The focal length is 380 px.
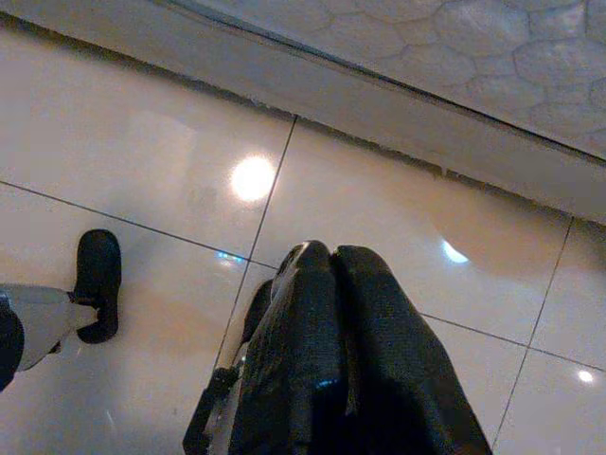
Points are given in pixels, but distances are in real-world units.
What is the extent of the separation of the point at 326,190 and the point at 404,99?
0.297 meters

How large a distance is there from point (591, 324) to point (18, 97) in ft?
3.583

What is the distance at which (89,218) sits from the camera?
0.640 meters

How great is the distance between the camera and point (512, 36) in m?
0.256

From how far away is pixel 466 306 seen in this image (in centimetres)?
71.2

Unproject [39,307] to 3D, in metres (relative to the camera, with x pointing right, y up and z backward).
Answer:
(-0.302, -0.092, -0.443)

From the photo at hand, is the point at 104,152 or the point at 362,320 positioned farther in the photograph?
the point at 104,152

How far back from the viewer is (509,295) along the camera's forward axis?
2.356ft

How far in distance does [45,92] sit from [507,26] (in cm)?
66.9

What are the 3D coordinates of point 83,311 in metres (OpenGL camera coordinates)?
(-0.328, -0.126, -0.579)

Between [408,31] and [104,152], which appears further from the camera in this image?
[104,152]

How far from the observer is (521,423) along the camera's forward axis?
742 mm

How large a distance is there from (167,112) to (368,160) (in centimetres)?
35.1

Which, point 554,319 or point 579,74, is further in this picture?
point 554,319

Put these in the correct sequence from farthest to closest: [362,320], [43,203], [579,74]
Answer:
[43,203], [579,74], [362,320]

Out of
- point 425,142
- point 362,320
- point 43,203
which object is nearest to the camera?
point 362,320

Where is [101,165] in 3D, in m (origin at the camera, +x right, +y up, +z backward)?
(-0.332, 0.102, -0.638)

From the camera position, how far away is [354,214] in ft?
2.230

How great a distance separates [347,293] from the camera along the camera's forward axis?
0.244 feet

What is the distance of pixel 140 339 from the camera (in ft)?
2.176

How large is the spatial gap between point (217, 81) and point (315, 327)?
20.21 inches

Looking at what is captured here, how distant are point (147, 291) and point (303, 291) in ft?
2.148

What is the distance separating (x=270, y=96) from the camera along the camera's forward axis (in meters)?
0.510
